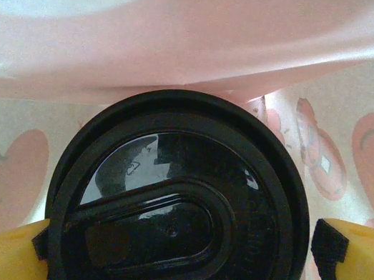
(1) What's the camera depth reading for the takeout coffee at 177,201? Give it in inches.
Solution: 3.6
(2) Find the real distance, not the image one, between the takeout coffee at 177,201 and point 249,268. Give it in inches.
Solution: 1.2
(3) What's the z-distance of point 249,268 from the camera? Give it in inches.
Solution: 3.6
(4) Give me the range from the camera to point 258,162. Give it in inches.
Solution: 3.6
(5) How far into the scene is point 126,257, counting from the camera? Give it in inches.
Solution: 3.6
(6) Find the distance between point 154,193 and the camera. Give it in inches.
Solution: 3.5
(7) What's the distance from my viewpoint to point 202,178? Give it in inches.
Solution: 3.7
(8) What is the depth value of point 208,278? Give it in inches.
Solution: 3.5
